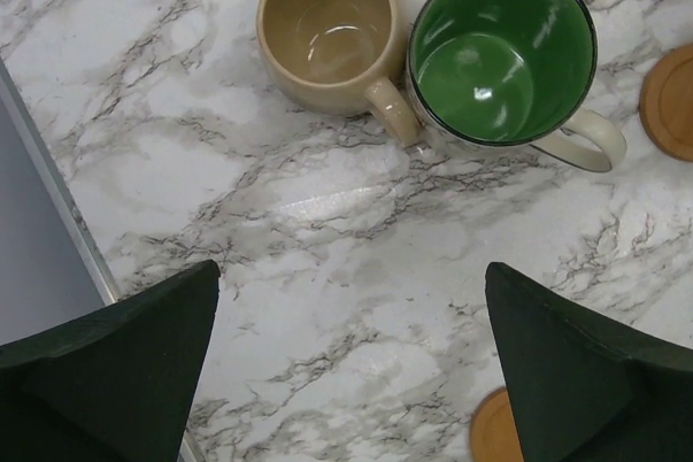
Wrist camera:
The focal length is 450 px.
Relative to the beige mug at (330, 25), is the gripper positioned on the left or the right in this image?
right
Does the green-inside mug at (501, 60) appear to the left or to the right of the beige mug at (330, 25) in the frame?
right
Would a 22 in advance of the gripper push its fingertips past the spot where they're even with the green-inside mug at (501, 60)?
yep
